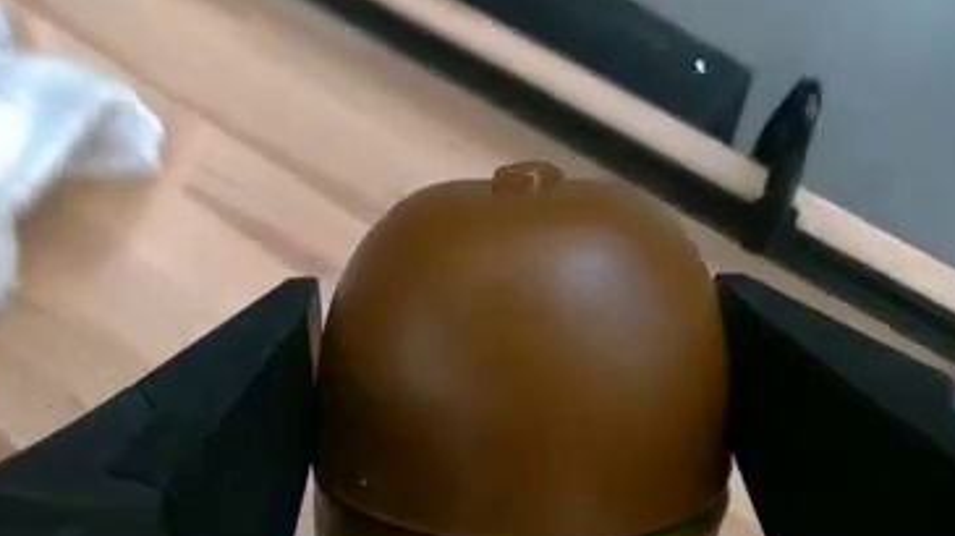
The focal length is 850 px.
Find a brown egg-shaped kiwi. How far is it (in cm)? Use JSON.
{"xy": [524, 346], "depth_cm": 8.3}
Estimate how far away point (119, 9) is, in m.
0.554
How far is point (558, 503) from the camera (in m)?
0.080
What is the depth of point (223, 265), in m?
0.506
